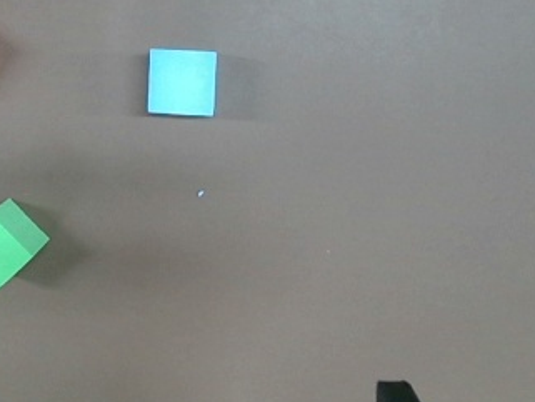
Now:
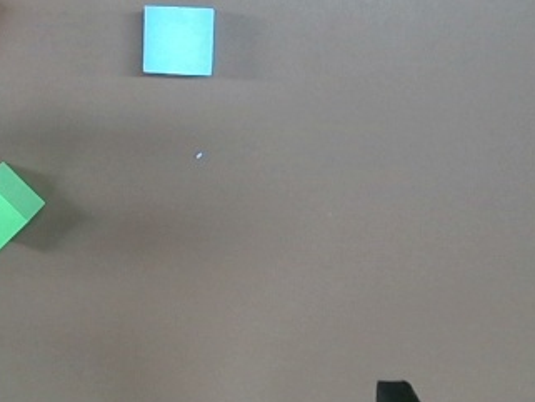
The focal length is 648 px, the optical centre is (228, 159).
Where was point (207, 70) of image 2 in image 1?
[210, 111]
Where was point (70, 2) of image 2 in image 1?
[79, 44]
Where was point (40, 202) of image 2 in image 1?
[45, 238]
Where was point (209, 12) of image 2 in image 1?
[212, 55]
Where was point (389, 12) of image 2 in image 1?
[385, 56]
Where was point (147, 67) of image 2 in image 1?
[152, 107]
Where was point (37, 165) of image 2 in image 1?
[43, 202]
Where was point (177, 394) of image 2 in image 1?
out of view
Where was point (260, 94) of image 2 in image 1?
[261, 134]
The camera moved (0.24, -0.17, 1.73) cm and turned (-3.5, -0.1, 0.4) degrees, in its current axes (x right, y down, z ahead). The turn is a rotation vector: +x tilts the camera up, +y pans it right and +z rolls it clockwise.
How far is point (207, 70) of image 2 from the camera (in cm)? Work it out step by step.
Same point in image 1: (210, 111)
Lens distortion: small
With the camera's turn undone = (210, 111) rotated by (3.5, 0.1, -0.4) degrees = (211, 71)
Shift in x = 211 − 207 = 4 px, too small to triangulate
Depth by eye ≈ 57.3 cm
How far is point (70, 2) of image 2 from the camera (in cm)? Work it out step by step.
Same point in image 1: (79, 44)
Lens distortion: small
With the camera's turn undone = (79, 44) rotated by (3.5, 0.1, -0.4) degrees = (77, 4)
Shift in x = 77 − 70 = 7 px, too small to triangulate
Depth by eye ≈ 61.8 cm
